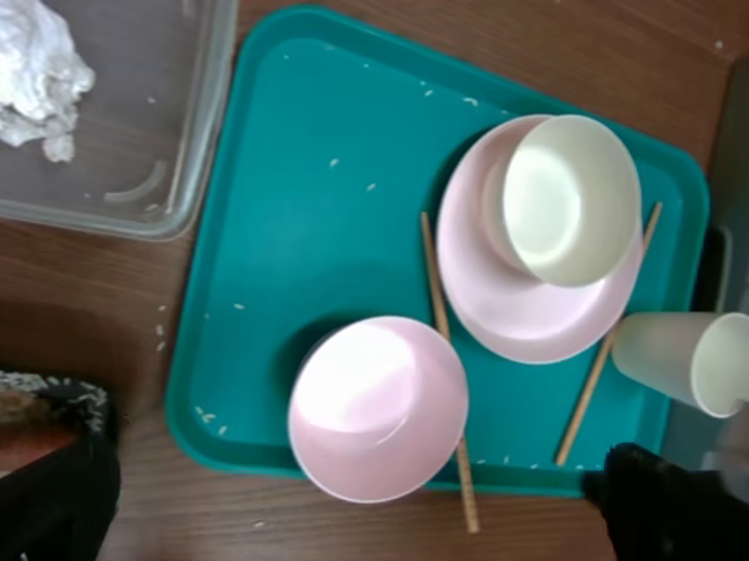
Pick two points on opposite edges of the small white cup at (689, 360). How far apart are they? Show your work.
Real span ≈ 6.7 cm
Edge pixels: (689, 314), (689, 404)
Apparent span = 404 − 314 = 90 px
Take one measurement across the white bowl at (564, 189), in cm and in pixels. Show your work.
Real span ≈ 11.3 cm
Edge pixels: (513, 152), (622, 261)
Apparent span = √((622 − 513)² + (261 − 152)²) = 154 px
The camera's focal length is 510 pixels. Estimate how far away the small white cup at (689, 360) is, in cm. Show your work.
Depth = focal length × real span / apparent span = 510 × 6.7 / 90 = 38.0 cm
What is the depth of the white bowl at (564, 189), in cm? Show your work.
Depth = focal length × real span / apparent span = 510 × 11.3 / 154 = 37.4 cm
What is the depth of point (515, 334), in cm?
39.5
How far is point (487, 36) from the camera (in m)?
0.378
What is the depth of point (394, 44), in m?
0.338
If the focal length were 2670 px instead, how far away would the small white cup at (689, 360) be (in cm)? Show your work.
Depth = focal length × real span / apparent span = 2670 × 6.7 / 90 = 198.8 cm
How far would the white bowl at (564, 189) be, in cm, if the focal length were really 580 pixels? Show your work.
Depth = focal length × real span / apparent span = 580 × 11.3 / 154 = 42.6 cm
